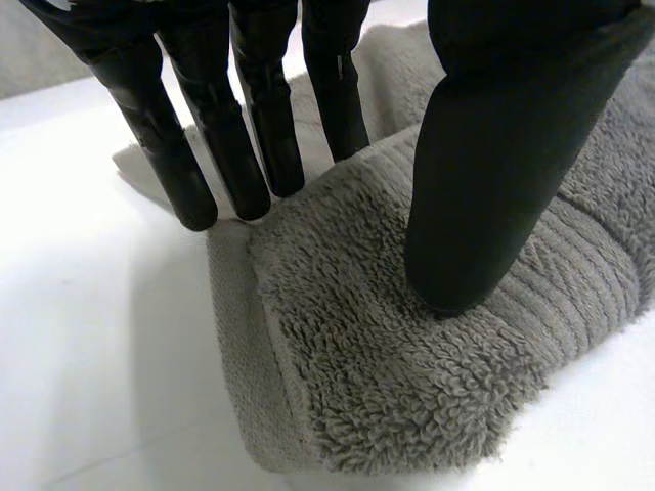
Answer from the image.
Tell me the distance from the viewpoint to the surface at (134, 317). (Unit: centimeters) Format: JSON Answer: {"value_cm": 16.2}
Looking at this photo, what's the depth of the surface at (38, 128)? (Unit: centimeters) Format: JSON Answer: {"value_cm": 37.5}
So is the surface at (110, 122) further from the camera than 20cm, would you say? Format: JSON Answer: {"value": true}
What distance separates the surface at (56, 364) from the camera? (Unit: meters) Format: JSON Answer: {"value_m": 0.151}
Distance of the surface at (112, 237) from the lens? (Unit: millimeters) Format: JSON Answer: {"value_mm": 208}
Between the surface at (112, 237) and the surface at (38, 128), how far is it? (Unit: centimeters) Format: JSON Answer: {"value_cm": 25.6}
